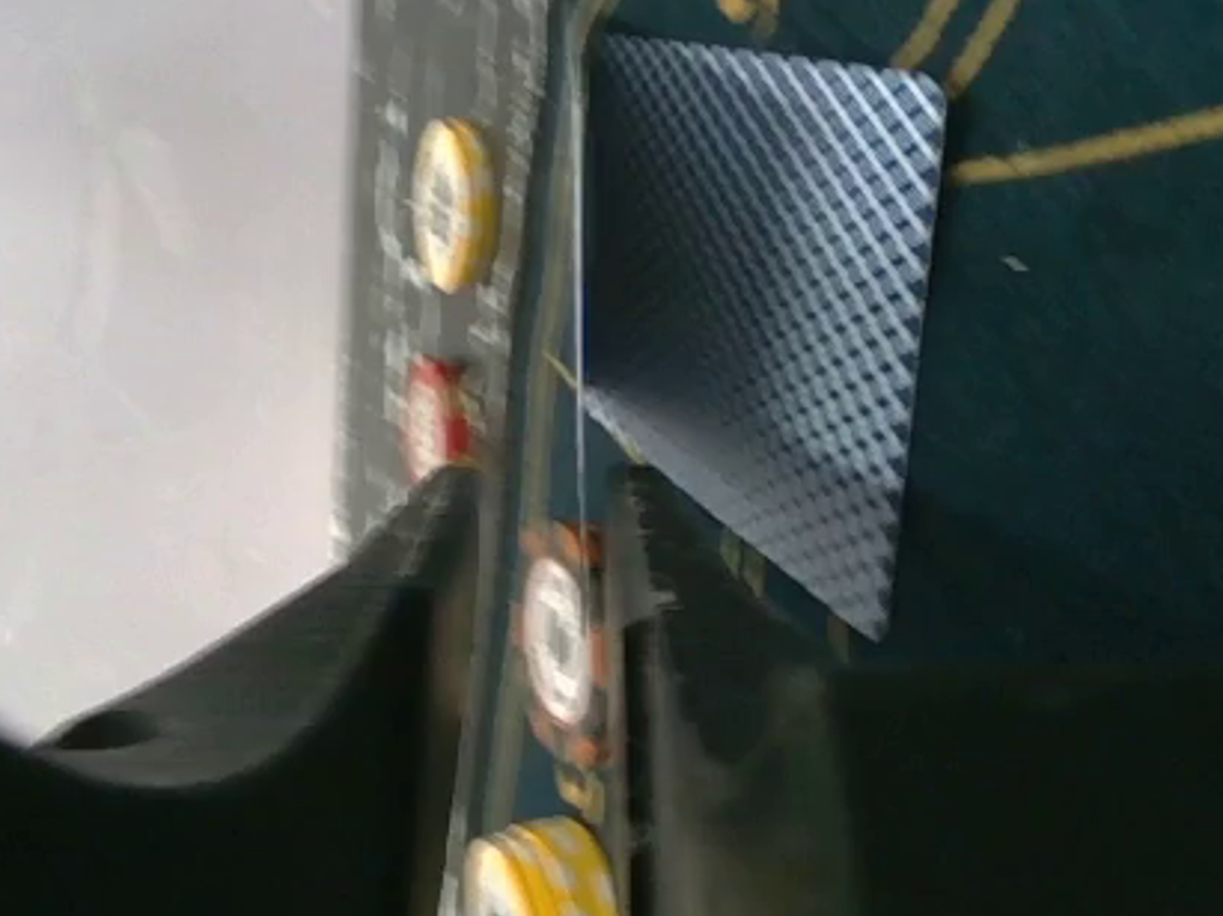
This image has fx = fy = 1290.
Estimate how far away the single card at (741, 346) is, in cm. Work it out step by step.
Actual span: about 6.5 cm
Edge pixels: (722, 522), (775, 55)
Span in the image = sqrt((775 - 722)^2 + (522 - 55)^2) = 470 px
Distance = focal length * actual span / span in the image = 1290 * 6.5 / 470 = 17.8 cm
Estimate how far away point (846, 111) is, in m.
0.148
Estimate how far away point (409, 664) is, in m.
0.087
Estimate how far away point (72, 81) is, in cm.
42.7
